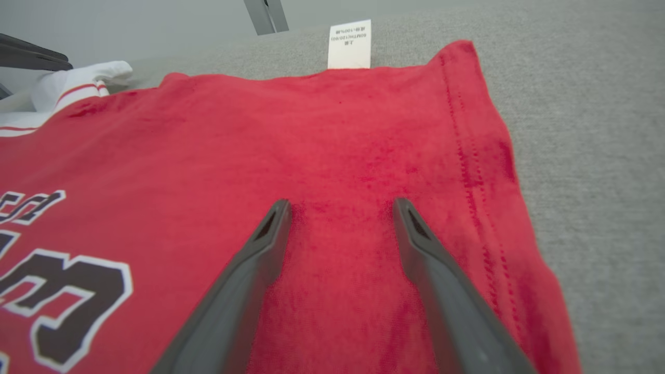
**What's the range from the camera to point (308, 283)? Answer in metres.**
Estimated at 0.087 m.

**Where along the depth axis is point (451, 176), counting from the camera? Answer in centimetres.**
Point (451, 176) sits about 10.1 cm away.

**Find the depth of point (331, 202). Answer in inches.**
Roughly 4.1 in from the viewpoint.

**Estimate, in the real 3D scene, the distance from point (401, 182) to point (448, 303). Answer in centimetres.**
roughly 5.1 cm

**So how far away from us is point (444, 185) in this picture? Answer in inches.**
About 3.9 in from the camera.

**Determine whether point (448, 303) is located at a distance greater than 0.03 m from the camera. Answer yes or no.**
yes

